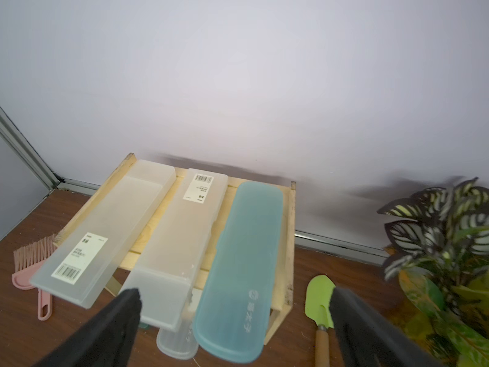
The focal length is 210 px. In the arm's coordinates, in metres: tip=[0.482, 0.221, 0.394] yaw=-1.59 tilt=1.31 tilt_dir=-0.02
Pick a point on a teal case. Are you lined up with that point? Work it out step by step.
Teal case: pixel (241, 254)
Going straight down, the gripper lands at: (230, 364)
Error right in the picture ≈ 0.016 m
Error up in the picture ≈ 0.108 m
Picture right, in the arm's axes = (cos(yaw), sin(yaw)) = (cos(-1.59), sin(-1.59)) = (-0.019, -1.000)
Picture up, in the arm's axes = (-sin(yaw), cos(yaw)) = (1.000, -0.019)
Move = error right * picture right + error up * picture up = 0.016 * (-0.019, -1.000) + 0.108 * (1.000, -0.019) = (0.108, -0.018) m
Goal = tip + move = (0.482, 0.221) + (0.108, -0.018) = (0.590, 0.203) m
Length of the move = sqrt(0.108^2 + (-0.018)^2) = 0.109 m
Lined up (within 0.02 m)? 0.109 >= 0.02, so no
